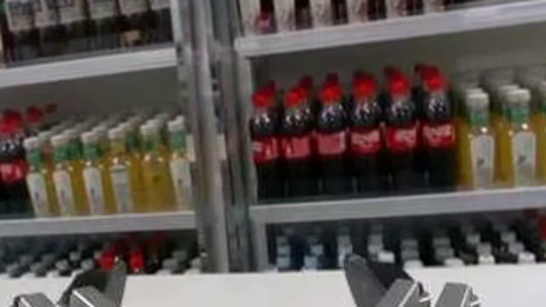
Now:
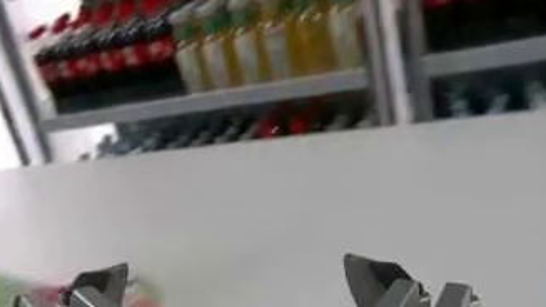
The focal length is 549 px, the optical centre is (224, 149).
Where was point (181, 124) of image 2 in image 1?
[25, 245]
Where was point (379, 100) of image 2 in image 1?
[207, 242]
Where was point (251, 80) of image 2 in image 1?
[96, 210]
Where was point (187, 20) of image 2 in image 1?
[41, 146]
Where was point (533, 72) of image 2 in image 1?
[343, 228]
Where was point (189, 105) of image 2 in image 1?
[35, 228]
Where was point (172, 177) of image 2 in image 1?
out of view
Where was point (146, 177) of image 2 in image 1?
out of view
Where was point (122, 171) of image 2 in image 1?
out of view
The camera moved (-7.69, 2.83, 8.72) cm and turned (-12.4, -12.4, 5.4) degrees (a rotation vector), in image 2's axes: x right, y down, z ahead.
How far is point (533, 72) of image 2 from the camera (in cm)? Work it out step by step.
In image 1: (343, 228)
Lens distortion: small
Corrected for the turn = (343, 228) rotated by (12.4, 12.4, -5.4) degrees = (477, 91)
Disparity in x = 477 - 533 = -56 px
Pixels from centre = 477 - 224 = 253 px
Depth = (focal length × move right - pixels from centre × move ahead) / disparity = (549 × (-7.69) - 253 × 8.72) / (-56) = (-4221.81 - 2206.16) / (-56) = -6427.97 / (-56) = 114.8 cm
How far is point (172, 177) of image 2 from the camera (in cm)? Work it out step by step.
In image 1: out of view, so can't triangulate
Estimated depth ≈ 63.5 cm
